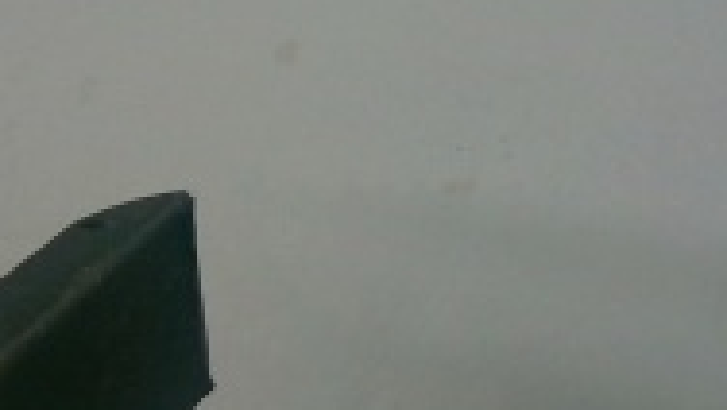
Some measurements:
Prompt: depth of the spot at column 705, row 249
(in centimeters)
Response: 14.8 cm.

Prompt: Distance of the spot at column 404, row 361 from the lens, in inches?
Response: 6.0 in.

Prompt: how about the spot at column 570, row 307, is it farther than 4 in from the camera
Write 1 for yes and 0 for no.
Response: 1

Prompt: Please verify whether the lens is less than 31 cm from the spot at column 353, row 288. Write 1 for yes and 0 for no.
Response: 1

